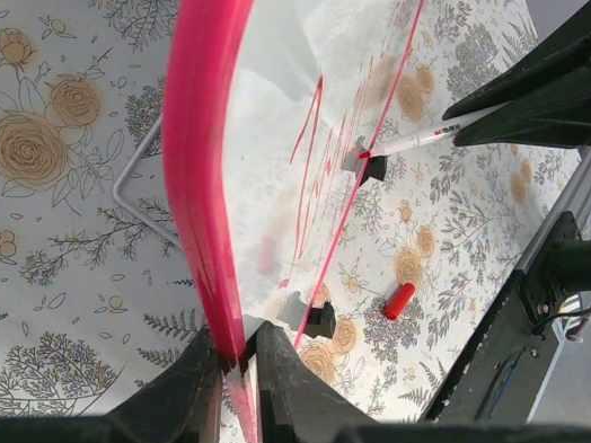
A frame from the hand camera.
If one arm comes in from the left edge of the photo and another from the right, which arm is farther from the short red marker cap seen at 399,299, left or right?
left
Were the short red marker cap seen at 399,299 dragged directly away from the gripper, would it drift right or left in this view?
right
